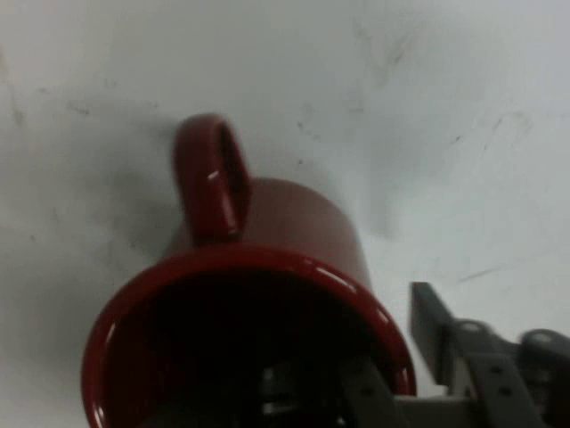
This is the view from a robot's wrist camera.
Query: I want to know how far the surface at (307, 155) is from the camera.
Options: 10.1 centimetres | 22.1 centimetres
Result: 22.1 centimetres
Query: Judging from the image, how far is the surface at (307, 155) from the surface at (175, 23)?
Options: 5.1 centimetres | 7.1 centimetres
Result: 7.1 centimetres
Query: distance camera the surface at (13, 411)
Options: 9.6 centimetres | 27.1 centimetres | 19.2 centimetres | 13.6 centimetres
Result: 27.1 centimetres
Query: Compute the depth of the surface at (376, 256) in camera coordinates.
Options: 23.6 centimetres | 47.9 centimetres | 97.1 centimetres
Result: 23.6 centimetres
Query: i need the depth for the surface at (162, 129)
Options: 10.3 centimetres | 15.0 centimetres | 21.9 centimetres | 32.0 centimetres
Result: 21.9 centimetres
Query: Ranking the surface at (102, 303) and the surface at (175, 23) by distance from the camera, which comes out farther?
Options: the surface at (102, 303) | the surface at (175, 23)
Result: the surface at (102, 303)
